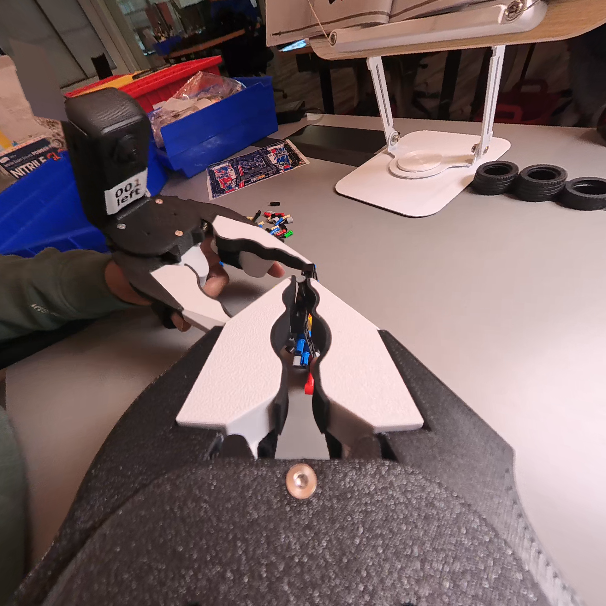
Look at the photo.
the spot at pixel (552, 488) depth value: 14.4 cm
lens-to-spot at pixel (52, 475) distance: 21.3 cm
further back: the spot at pixel (33, 405) or the spot at pixel (543, 29): the spot at pixel (33, 405)
distance from camera to the spot at pixel (516, 380): 18.2 cm
range to the spot at pixel (605, 38): 119.7 cm
distance camera to the spot at pixel (296, 298): 13.4 cm
the spot at pixel (543, 29) → the spot at pixel (552, 488) length: 32.6 cm
